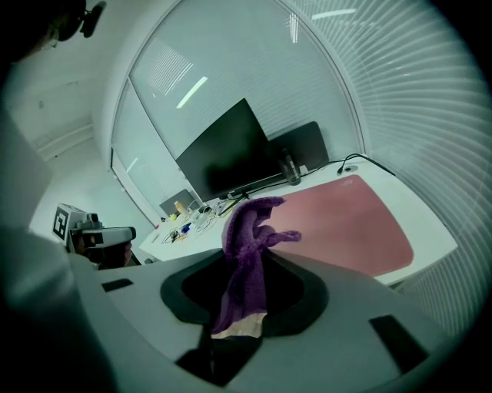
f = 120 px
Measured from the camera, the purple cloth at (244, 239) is 8.1 cm away.
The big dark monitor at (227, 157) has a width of 33.8 cm.
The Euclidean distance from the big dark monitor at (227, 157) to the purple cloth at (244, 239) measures 52.2 cm.
